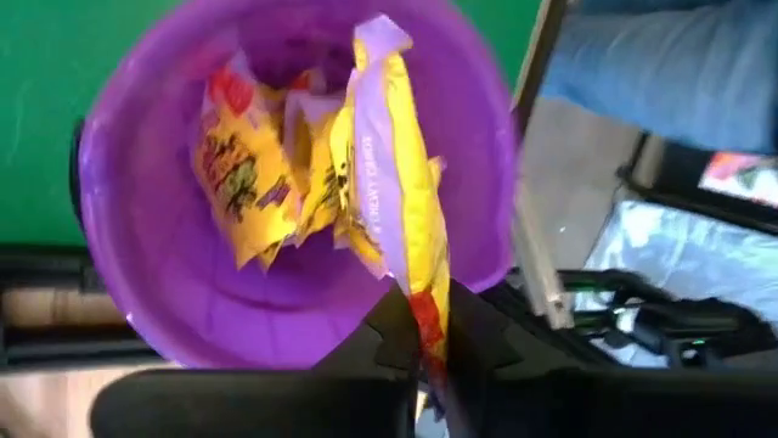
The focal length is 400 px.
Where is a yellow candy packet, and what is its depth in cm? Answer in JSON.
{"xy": [238, 158], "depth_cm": 18.3}
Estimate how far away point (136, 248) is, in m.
0.131
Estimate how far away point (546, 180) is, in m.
1.587
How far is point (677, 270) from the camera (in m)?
1.622
